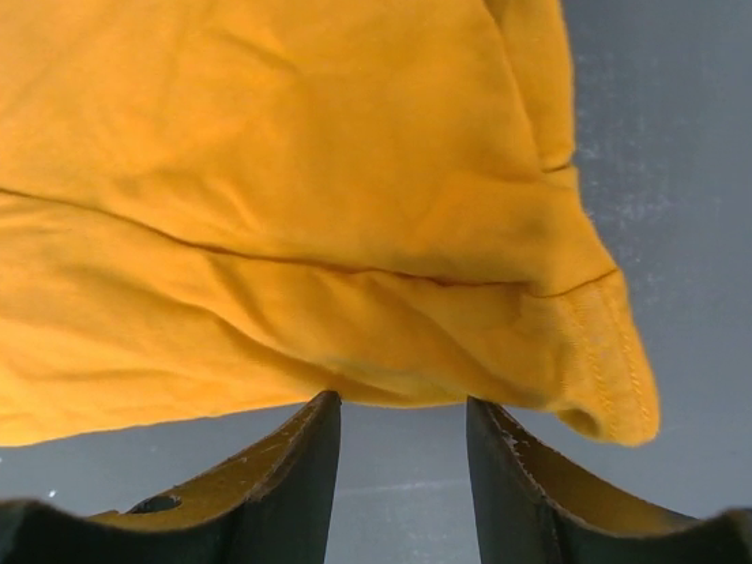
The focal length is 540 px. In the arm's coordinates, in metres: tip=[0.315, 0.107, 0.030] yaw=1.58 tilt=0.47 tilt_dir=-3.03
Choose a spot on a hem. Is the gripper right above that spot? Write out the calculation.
Hem: at (388, 367)
Going straight down, the gripper lands at: (402, 402)
Error right in the image ≈ -0.003 m
Error up in the image ≈ 0.016 m
Image right, in the arm's axes = (cos(yaw), sin(yaw)) = (cos(1.58), sin(1.58)) = (-0.009, 1.000)
Image up, in the arm's axes = (-sin(yaw), cos(yaw)) = (-1.000, -0.009)
Move = error right × image right + error up × image up = -0.003 × (-0.009, 1.000) + 0.016 × (-1.000, -0.009) = (-0.016, -0.003) m
Goal = tip + move = (0.315, 0.107) + (-0.016, -0.003) = (0.299, 0.104) m
Distance to move = √((-0.016)² + (-0.003)²) = 0.016 m
Lined up (within 0.02 m)? 0.016 < 0.02, so yes
